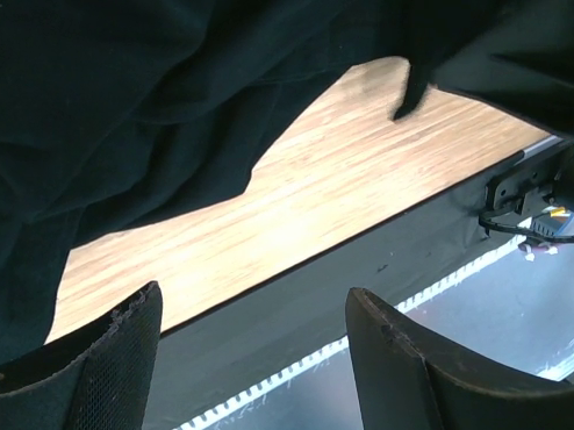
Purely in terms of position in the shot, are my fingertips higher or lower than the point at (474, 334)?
higher
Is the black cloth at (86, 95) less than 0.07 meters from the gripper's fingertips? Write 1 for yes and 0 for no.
0
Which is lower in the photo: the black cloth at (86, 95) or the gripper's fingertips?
the gripper's fingertips
